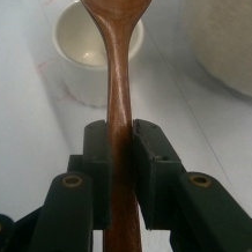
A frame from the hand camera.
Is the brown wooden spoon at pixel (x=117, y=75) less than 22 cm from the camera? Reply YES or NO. YES
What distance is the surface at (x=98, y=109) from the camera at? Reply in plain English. Maybe 22.5 cm.
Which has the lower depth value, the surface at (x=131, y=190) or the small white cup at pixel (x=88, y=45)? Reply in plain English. Going with the surface at (x=131, y=190).
